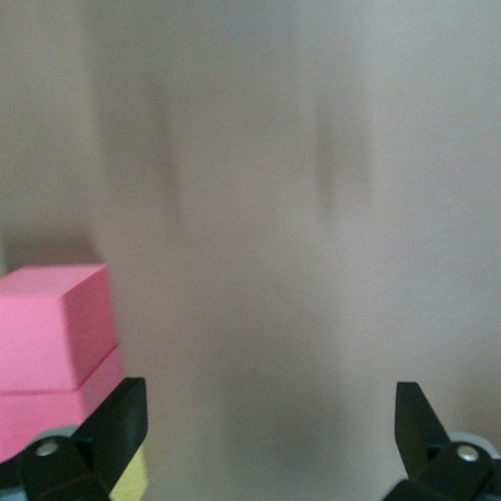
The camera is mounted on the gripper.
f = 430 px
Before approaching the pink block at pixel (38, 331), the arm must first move 0.14 metres left and 0.01 metres up.
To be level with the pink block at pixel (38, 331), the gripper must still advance 0.07 metres.
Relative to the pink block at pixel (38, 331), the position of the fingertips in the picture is lower.
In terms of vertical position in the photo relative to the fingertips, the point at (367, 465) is further down.
